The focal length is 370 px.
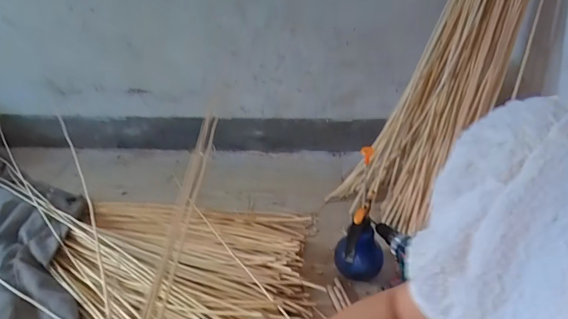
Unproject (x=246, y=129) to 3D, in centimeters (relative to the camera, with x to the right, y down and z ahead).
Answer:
(-16.5, -13.3, 162.8)

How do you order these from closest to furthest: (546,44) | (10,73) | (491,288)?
(491,288)
(546,44)
(10,73)

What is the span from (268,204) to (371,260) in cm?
50.5

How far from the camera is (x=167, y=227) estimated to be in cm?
119.9

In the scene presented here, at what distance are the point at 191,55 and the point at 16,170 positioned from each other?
78.6 cm

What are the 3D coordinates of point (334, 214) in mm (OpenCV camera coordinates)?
(184, 200, 1343)

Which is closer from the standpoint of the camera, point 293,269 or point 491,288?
point 491,288

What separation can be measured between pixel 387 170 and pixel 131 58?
1.067 metres

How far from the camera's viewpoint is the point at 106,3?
125.5 centimetres

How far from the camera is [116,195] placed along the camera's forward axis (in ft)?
4.636

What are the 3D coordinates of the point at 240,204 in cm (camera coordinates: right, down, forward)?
(-16.2, 16.8, 139.2)

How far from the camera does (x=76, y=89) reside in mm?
1452

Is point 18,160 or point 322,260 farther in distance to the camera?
point 18,160

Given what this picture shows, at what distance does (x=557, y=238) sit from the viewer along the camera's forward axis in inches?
8.18

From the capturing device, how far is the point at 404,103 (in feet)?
4.162

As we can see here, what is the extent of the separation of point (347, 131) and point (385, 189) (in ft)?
1.096

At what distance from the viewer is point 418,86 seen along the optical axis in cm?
124.6

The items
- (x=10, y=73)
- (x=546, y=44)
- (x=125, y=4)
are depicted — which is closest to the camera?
(x=546, y=44)

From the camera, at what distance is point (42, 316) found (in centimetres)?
88.9

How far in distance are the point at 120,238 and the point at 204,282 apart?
31.6 cm

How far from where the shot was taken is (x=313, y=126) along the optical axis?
1561 millimetres

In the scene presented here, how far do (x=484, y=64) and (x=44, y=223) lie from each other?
1428mm

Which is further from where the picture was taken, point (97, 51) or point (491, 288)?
point (97, 51)
